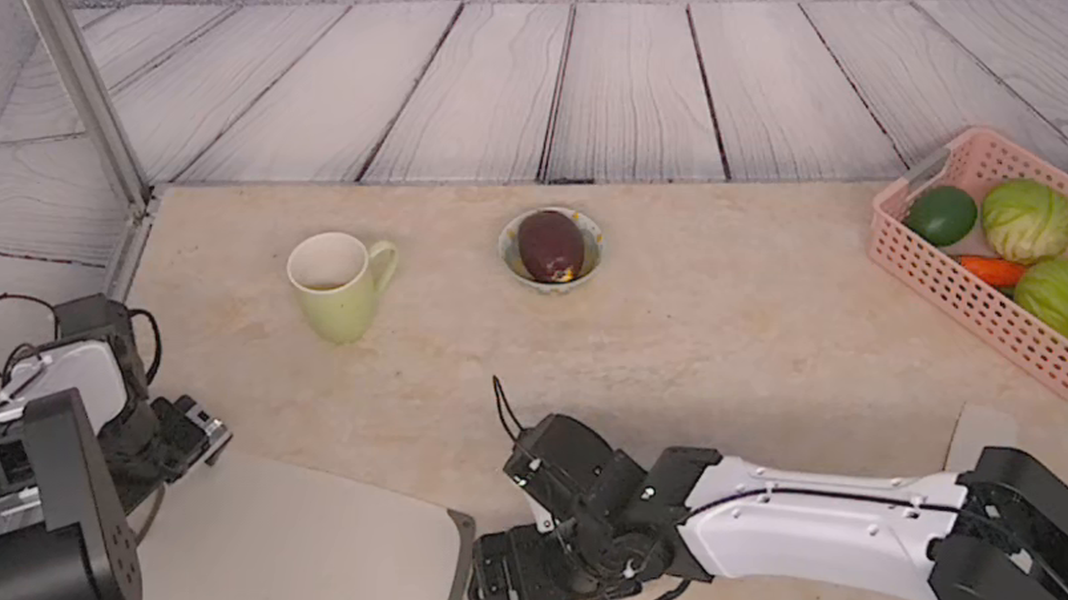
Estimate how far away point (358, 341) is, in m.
1.09
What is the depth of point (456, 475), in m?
0.99
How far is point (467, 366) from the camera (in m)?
1.07
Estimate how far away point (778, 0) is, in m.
1.07
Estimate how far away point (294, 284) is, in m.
1.02
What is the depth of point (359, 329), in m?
1.09
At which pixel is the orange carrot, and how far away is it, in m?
(996, 273), 1.108 m
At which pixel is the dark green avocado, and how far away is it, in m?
(942, 216), 1.151 m
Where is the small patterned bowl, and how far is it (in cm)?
(552, 250), 108.9 cm
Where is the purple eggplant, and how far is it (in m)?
(551, 244), 1.100 m
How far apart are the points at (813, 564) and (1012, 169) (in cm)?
77.1
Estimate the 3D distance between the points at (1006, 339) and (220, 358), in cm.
83.3
